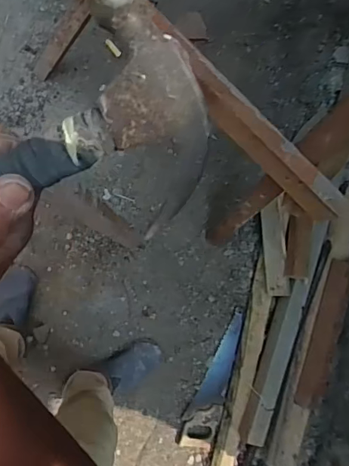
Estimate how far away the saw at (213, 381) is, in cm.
128.7
